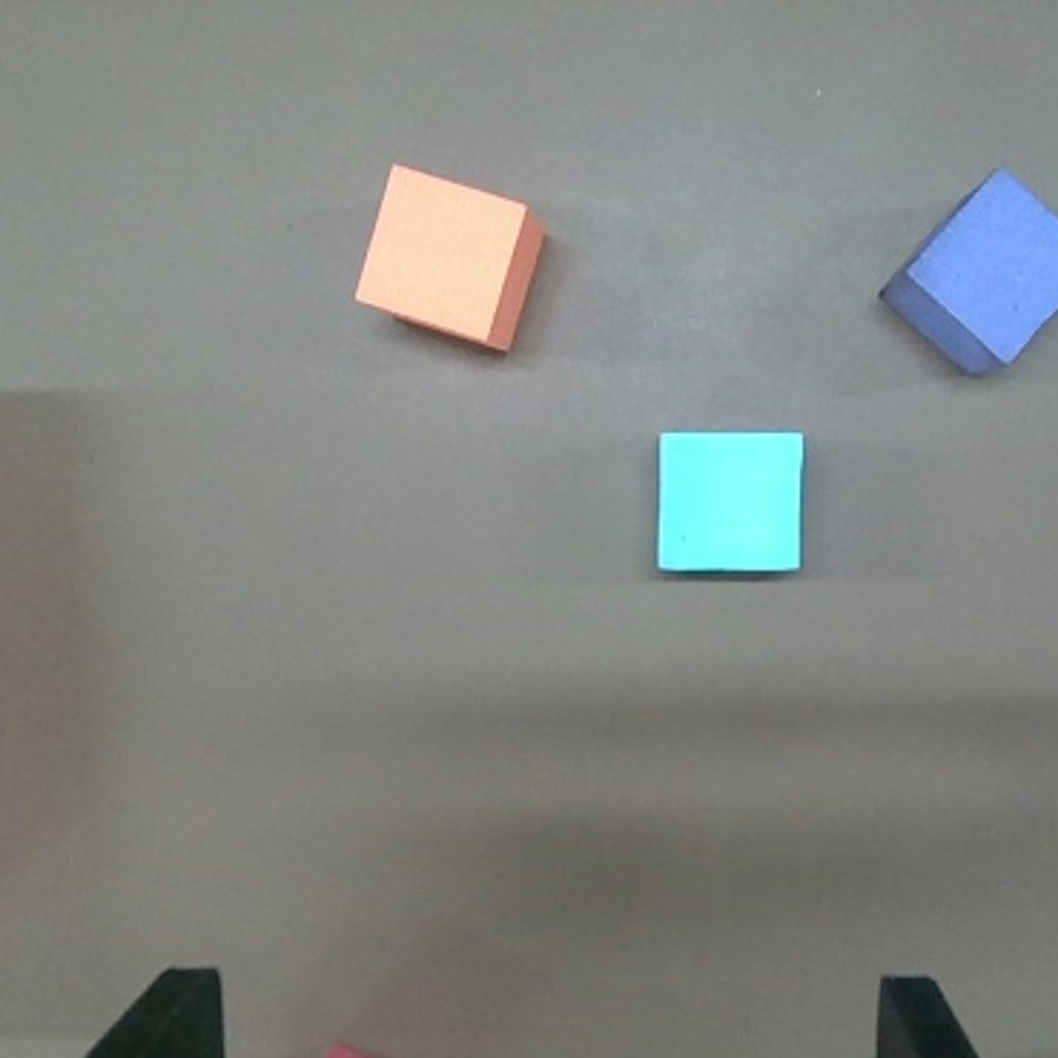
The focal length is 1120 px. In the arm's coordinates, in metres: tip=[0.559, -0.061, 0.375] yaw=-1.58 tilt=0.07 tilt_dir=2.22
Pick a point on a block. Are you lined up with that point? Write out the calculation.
Block: pixel (1002, 265)
Going straight down, the gripper lands at: (648, 605)
Error right in the image: about 0.152 m
Error up in the image: about 0.150 m
Image right, in the arm's axes = (cos(yaw), sin(yaw)) = (cos(-1.58), sin(-1.58)) = (-0.009, -1.000)
Image up, in the arm's axes = (-sin(yaw), cos(yaw)) = (1.000, -0.009)
Move = error right * image right + error up * image up = 0.152 * (-0.009, -1.000) + 0.150 * (1.000, -0.009) = (0.149, -0.153) m
Goal = tip + move = (0.559, -0.061) + (0.149, -0.153) = (0.708, -0.214) m
Length of the move = sqrt(0.149^2 + (-0.153)^2) = 0.214 m
Lined up (within 0.02 m)? 0.214 >= 0.02, so no
